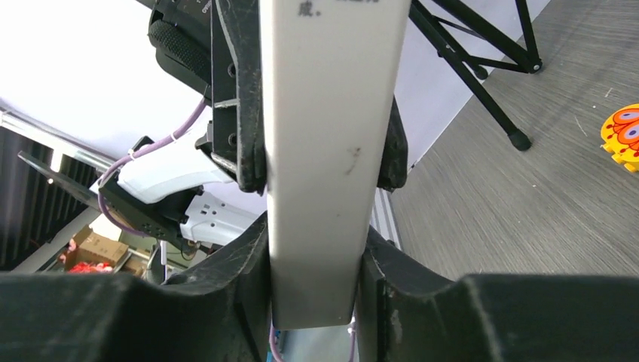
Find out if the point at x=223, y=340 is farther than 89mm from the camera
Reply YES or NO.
NO.
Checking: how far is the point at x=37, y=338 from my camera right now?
Approx. 31mm.
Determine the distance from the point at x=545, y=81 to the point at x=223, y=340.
Approx. 519mm.
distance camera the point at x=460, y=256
Approx. 429mm.
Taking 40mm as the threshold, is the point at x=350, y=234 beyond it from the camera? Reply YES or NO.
YES.
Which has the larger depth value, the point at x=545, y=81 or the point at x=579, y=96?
The point at x=545, y=81.
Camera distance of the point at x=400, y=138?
Approx. 86mm.
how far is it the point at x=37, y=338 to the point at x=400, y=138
Approx. 78mm.
